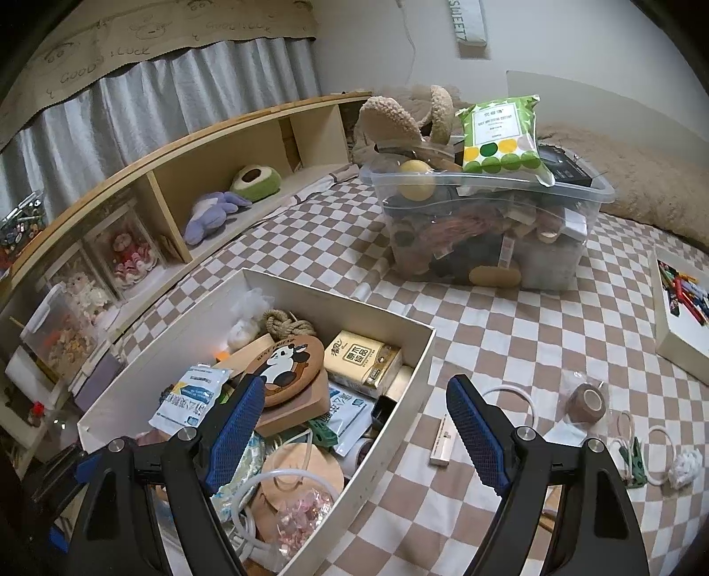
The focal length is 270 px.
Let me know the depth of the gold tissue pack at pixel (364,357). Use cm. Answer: approximately 26.1 centimeters
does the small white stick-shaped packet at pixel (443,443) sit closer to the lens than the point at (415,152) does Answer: yes
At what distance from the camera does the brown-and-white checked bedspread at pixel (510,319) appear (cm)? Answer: approximately 35.2 centimeters
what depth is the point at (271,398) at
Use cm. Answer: approximately 21.5 centimeters
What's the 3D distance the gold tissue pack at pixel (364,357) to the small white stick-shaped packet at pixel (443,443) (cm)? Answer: approximately 11.7 centimeters
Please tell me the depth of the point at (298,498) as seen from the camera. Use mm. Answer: approximately 146 millimeters
